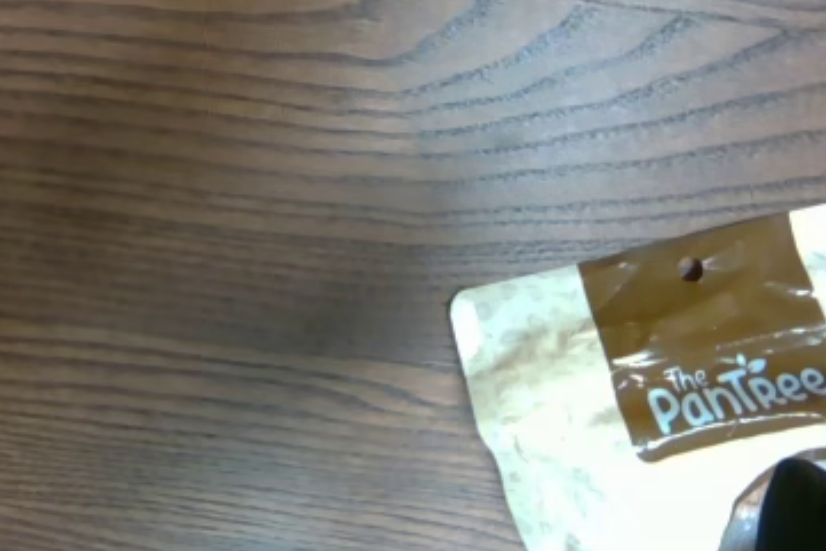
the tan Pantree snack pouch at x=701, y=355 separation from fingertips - 19 centimetres
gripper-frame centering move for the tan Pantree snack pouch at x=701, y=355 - 12 centimetres to the right, 7 centimetres down
